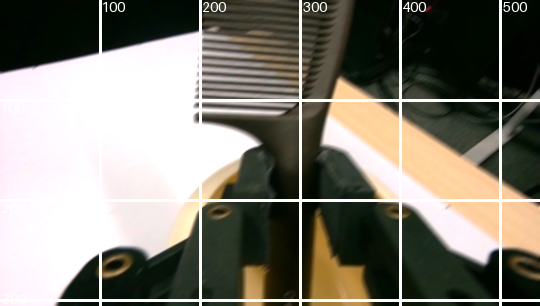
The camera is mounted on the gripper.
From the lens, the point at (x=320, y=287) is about 0.180 meters away.
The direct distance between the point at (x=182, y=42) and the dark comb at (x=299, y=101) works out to 0.366 meters.
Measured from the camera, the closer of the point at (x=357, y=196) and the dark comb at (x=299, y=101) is the point at (x=357, y=196).
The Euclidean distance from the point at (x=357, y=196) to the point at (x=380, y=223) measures 0.010 meters.
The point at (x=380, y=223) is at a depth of 0.065 meters.
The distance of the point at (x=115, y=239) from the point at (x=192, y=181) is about 0.070 meters.
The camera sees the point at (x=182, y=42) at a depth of 0.401 meters.
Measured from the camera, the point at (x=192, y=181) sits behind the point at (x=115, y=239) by 0.038 meters.
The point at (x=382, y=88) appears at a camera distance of 1.500 meters.
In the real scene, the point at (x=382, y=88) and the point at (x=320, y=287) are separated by 1.507 meters, point to point.
